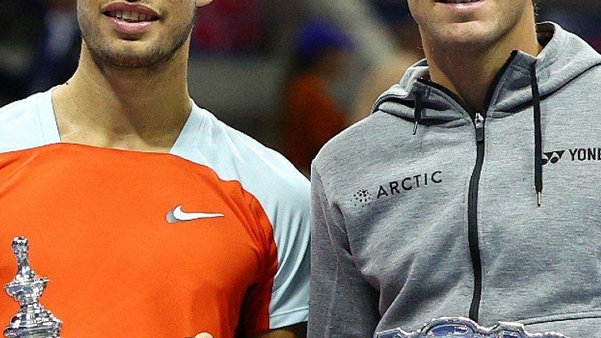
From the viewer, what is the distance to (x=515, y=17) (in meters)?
4.96

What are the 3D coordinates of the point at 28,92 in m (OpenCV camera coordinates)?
(-1.37, -0.38, 16.80)

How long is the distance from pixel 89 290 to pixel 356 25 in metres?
15.6

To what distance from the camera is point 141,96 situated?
553cm

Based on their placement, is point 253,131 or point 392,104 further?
point 253,131

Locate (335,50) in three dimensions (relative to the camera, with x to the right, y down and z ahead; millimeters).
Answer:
(174, -580, 16305)

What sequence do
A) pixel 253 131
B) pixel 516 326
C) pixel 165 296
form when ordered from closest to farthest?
pixel 516 326
pixel 165 296
pixel 253 131

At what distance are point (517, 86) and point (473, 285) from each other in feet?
1.15

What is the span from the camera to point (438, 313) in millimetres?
4863

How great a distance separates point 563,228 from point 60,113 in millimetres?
1153

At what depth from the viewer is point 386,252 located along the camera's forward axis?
5.02 m

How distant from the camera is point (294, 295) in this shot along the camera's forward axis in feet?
18.3

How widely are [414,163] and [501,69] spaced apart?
0.66 ft

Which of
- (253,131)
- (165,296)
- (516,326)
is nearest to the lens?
(516,326)

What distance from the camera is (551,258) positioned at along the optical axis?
15.7ft

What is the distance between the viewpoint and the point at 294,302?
18.3 ft

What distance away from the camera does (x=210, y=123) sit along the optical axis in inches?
226

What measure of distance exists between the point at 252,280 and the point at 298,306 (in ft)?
0.37

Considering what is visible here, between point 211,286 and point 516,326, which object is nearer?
point 516,326

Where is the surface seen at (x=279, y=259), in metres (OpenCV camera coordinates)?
(-0.03, 0.15, 5.57)

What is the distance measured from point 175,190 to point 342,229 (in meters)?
0.37

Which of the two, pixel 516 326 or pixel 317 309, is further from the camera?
pixel 317 309

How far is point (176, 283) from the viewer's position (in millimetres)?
5297
